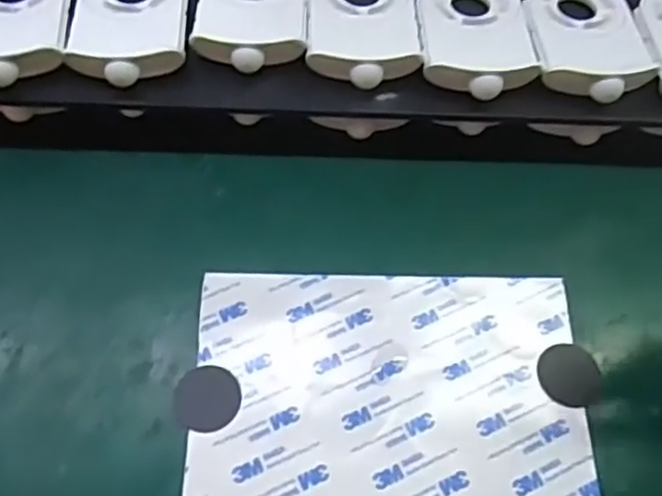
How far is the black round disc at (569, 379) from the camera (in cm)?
32.6
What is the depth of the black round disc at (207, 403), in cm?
31.6
